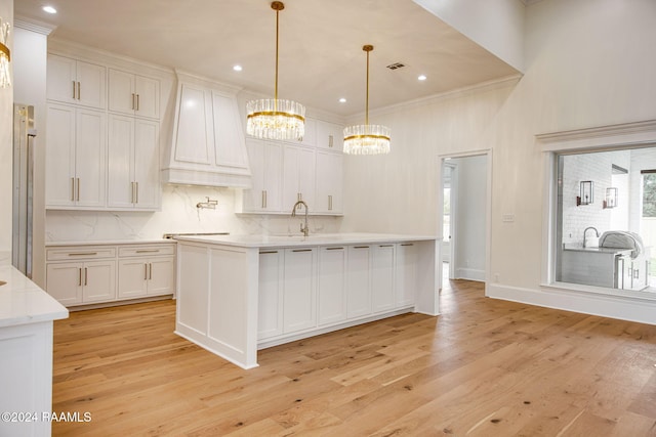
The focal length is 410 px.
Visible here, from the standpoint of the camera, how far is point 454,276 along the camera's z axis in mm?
7781

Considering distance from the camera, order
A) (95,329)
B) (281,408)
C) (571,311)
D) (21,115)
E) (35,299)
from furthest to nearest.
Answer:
(571,311)
(95,329)
(21,115)
(281,408)
(35,299)

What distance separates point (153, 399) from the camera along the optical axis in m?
2.51

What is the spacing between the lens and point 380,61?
5250 mm

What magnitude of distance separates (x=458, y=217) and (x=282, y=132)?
498cm

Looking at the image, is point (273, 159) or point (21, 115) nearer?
point (21, 115)

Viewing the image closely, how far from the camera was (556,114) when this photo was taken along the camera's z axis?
210 inches

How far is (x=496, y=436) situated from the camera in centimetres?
216

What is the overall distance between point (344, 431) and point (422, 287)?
2909 mm

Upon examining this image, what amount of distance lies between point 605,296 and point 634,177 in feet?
4.77

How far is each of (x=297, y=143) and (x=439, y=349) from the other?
4.78 m

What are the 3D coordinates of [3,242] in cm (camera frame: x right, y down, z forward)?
(-203, 15, 255)

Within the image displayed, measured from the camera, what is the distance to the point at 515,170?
18.8ft

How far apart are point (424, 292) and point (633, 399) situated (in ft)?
7.84

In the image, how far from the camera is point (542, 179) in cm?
544

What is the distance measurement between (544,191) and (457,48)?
222 cm

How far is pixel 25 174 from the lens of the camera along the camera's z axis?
9.84 ft

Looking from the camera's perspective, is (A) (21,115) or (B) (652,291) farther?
(B) (652,291)

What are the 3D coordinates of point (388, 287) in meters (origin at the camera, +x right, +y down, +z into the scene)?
(0.69, 0.77, 4.58)

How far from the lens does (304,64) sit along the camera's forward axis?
540 centimetres

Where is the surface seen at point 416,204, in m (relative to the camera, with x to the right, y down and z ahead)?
(1.49, -0.24, 6.86)

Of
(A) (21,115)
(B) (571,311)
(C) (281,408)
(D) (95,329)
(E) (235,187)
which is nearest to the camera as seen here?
(C) (281,408)

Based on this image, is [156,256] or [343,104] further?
[343,104]
